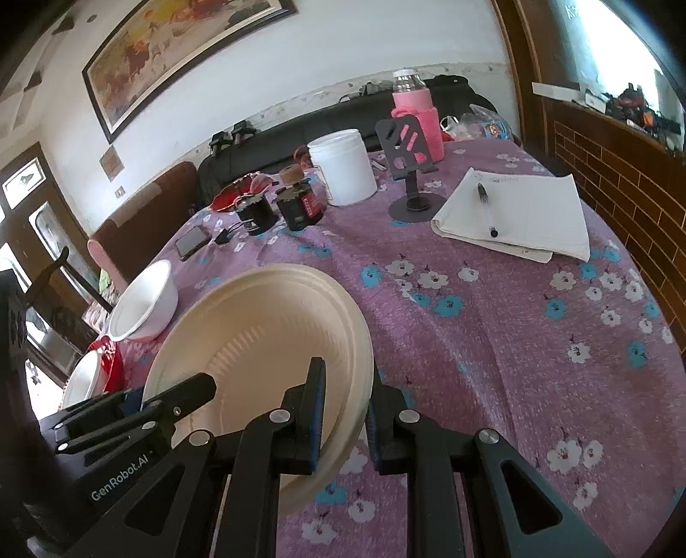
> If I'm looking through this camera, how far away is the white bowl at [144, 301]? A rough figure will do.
Approx. 357 mm
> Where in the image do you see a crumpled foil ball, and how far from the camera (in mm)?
No crumpled foil ball in this image
